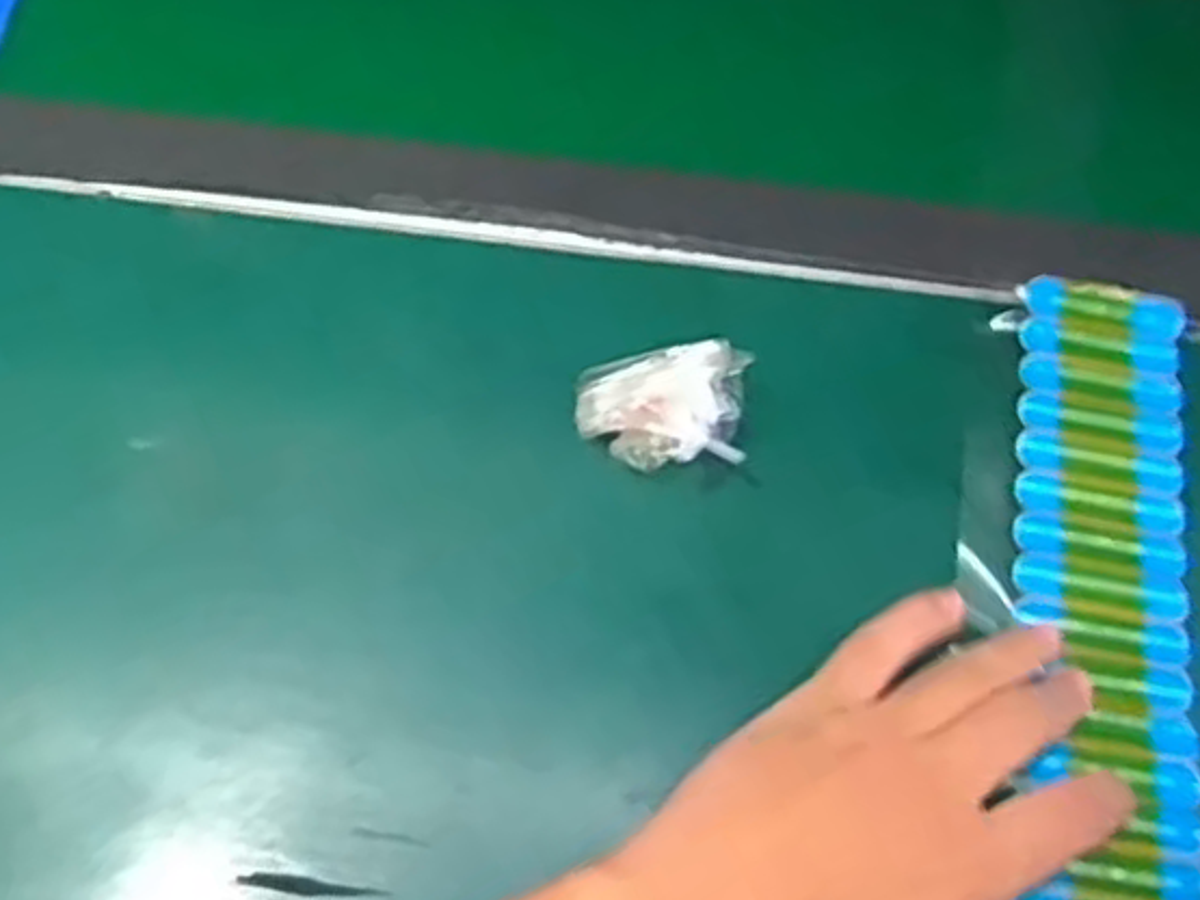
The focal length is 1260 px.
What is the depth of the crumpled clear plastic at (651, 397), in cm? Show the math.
Endpoints: (574, 405), (742, 405)
Actual size ~ 6.1 cm
Size in the image = 742 - 574 = 168 px
Distance = focal length * actual size / size in the image = 1260 * 6.1 / 168 = 45.8 cm
